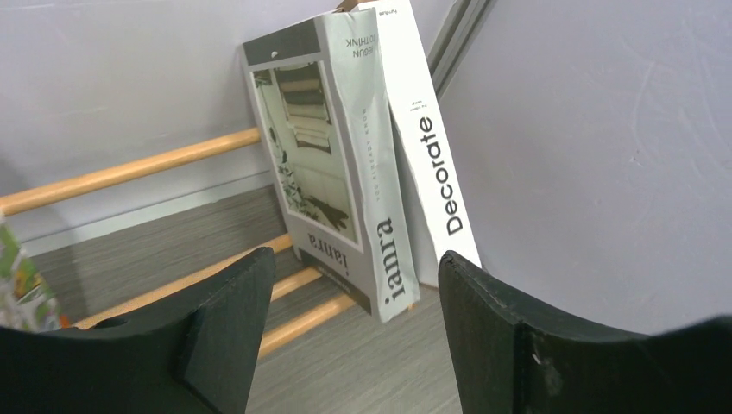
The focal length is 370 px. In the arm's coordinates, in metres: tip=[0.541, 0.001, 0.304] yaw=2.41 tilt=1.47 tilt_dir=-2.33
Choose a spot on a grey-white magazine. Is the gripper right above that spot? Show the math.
Grey-white magazine: pixel (313, 69)
Going straight down, the gripper lands at: (295, 380)
Error right in the picture ~ -0.023 m (measured parallel to the ground, though from here the point appears right of the landing spot)
Error up in the picture ~ 0.144 m
Picture right, in the arm's axes = (cos(yaw), sin(yaw)) = (cos(2.41), sin(2.41)) = (-0.744, 0.668)
Picture up, in the arm's axes = (-sin(yaw), cos(yaw)) = (-0.668, -0.744)
Move = error right * picture right + error up * picture up = -0.023 * (-0.744, 0.668) + 0.144 * (-0.668, -0.744) = (-0.079, -0.122) m
Goal = tip + move = (0.541, 0.001) + (-0.079, -0.122) = (0.462, -0.121) m
Length of the move = sqrt((-0.079)**2 + (-0.122)**2) = 0.145 m
Lined up (within 0.02 m)? 0.145 >= 0.02, so no
